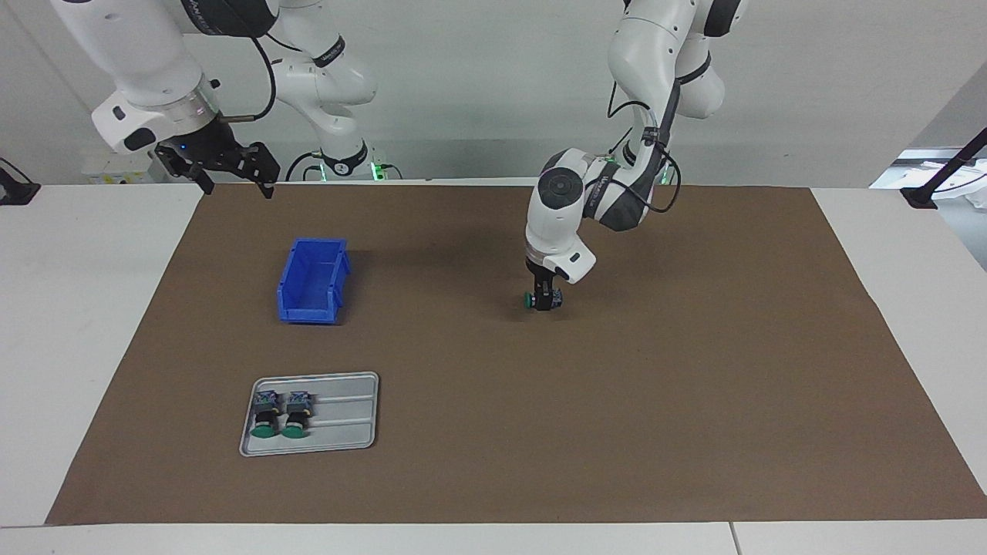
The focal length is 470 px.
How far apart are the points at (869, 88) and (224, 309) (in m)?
2.244
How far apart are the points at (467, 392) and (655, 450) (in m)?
0.359
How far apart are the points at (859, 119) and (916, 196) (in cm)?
82.3
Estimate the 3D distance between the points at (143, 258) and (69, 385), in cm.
30.8
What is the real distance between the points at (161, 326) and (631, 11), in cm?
107.5
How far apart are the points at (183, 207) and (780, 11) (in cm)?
185.5
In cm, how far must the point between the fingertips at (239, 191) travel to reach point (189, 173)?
7.1
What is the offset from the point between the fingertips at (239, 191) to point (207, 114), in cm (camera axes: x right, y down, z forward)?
5.0, -6.2, -16.5
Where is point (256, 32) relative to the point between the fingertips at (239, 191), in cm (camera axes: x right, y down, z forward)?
11.8, -14.9, -18.3
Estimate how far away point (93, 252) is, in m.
1.091
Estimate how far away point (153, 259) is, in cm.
108.2
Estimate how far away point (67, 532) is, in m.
0.763
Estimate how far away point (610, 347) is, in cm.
97.7
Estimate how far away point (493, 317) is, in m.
1.013
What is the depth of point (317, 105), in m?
1.131
